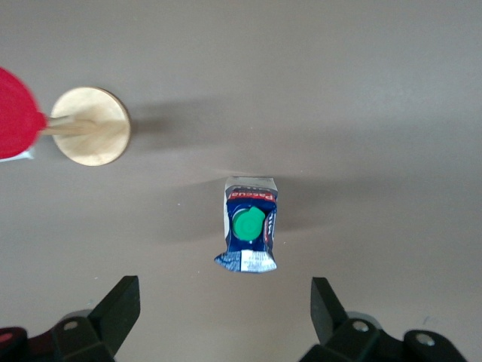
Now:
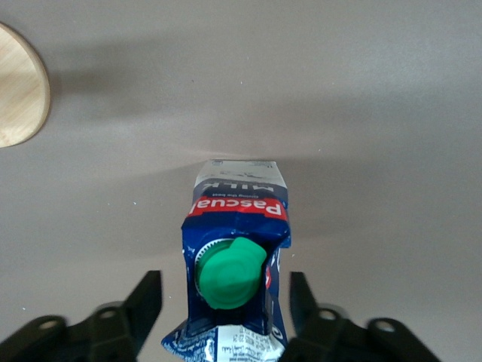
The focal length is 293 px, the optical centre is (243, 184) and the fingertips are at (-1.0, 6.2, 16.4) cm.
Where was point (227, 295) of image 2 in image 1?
[247, 234]
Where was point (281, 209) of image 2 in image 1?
[272, 197]
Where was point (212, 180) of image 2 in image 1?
[236, 185]
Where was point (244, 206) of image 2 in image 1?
[254, 195]
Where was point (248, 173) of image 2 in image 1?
[255, 184]
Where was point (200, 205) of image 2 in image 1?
[233, 195]
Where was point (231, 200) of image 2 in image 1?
[248, 192]
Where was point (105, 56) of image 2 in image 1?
[166, 111]
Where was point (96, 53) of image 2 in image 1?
[161, 108]
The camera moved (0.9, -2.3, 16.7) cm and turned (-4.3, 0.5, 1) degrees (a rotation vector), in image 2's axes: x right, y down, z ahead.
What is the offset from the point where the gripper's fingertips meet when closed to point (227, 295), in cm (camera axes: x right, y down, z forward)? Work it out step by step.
Match in image 1: (247, 234)
Lens distortion: small
With the camera's turn undone = (247, 234) rotated by (4.3, -0.5, -1) degrees = (245, 212)
Parallax in y = 212 - 295 = -83 px
Pixels from centre = 212 - 184 = 28 px
Depth = (focal length * move down - pixels from centre * move ahead) / parallax = (293 * (-2.3) - 28 * 16.7) / (-83) = (-673.9 - 467.6) / (-83) = -1141.5 / (-83) = 13.8 cm
Right of the camera = (x - centre x) * depth / focal length = (227 - 243) * 13.8 / 293 = -0.8 cm
Down from the camera = (y - centre y) * depth / focal length = (295 - 184) * 13.8 / 293 = 5.2 cm
Offset = (right, down, depth) - fingertips = (-0.8, 5.2, 13.8) - (-1.0, 6.2, 16.4) = (0.2, -1.0, -2.6) cm
If I closed now, would that point be between the fingertips? maybe
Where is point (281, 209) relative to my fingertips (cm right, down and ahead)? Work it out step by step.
Match in image 1: (272, 197)
Lens distortion: small
With the camera's turn undone = (272, 197) rotated by (4.3, -0.5, -1) degrees = (269, 175)
Parallax in y = 175 - 209 = -34 px
Pixels from centre = 175 - 184 = -9 px
Depth = (focal length * move down - pixels from centre * move ahead) / parallax = (293 * (-2.3) - (-9) * 16.7) / (-34) = (-673.9 - (-150.3)) / (-34) = -523.6 / (-34) = 15.4 cm
Right of the camera = (x - centre x) * depth / focal length = (281 - 243) * 15.4 / 293 = 2.0 cm
Down from the camera = (y - centre y) * depth / focal length = (209 - 184) * 15.4 / 293 = 1.3 cm
Offset = (right, down, depth) - fingertips = (2.0, 1.3, 15.4) - (-1.0, 6.2, 16.4) = (3.0, -4.9, -1.0) cm
If I closed now, would that point be between the fingertips? no
